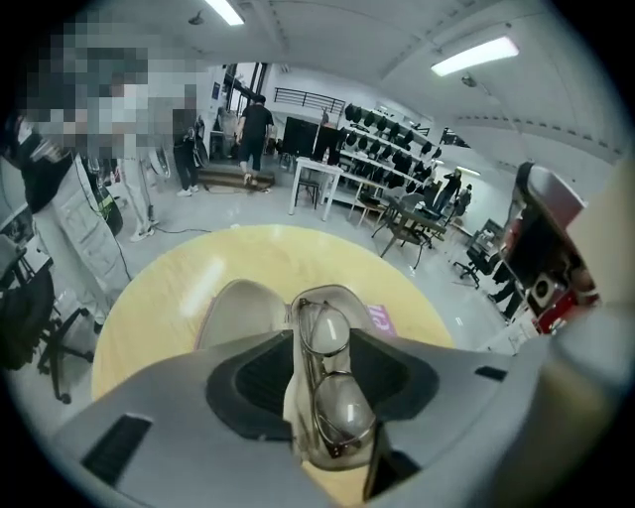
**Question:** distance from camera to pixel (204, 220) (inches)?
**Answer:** 59.3 inches

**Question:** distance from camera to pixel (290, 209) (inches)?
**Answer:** 80.1 inches

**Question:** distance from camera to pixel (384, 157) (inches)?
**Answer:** 89.3 inches

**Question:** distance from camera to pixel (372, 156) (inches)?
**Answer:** 91.9 inches

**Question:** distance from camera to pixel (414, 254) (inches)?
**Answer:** 80.5 inches

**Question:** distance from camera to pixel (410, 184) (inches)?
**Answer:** 96.1 inches

